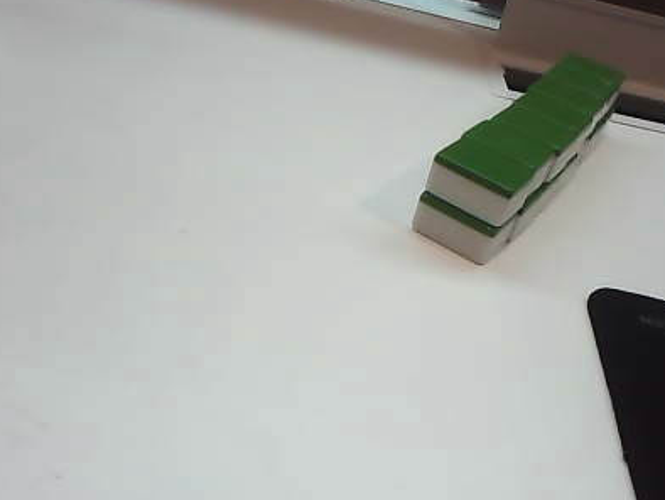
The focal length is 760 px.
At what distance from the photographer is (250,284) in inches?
13.08

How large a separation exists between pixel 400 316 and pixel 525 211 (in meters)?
0.11

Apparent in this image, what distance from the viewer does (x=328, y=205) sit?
39.9 cm

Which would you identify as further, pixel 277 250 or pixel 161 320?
pixel 277 250

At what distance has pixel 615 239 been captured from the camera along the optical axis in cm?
43.5

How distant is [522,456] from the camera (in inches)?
11.00

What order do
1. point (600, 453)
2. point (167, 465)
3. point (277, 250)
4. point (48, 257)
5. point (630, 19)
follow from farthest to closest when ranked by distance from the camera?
point (630, 19)
point (277, 250)
point (48, 257)
point (600, 453)
point (167, 465)

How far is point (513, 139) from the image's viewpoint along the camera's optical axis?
0.41m

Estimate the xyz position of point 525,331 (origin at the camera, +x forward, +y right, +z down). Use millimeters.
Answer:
(345, 89, 37)

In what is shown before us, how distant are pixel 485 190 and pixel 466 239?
28 millimetres

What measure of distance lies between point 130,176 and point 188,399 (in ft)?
0.49

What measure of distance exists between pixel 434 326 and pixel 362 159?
14.5 cm

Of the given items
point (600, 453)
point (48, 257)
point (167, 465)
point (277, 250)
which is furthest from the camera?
point (277, 250)

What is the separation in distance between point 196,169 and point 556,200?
0.700ft

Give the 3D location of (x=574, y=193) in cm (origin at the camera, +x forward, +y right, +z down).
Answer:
(47.2, 15.1, -3.5)

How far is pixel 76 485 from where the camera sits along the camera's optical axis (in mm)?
235

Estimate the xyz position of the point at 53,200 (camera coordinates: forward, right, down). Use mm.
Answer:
(353, -124, -22)

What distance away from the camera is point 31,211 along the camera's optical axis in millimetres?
343

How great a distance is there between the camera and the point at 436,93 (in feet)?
1.81

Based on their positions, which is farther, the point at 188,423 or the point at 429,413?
the point at 429,413

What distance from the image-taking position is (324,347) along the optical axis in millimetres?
309

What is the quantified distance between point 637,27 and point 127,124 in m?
0.44

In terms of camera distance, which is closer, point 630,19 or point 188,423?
point 188,423
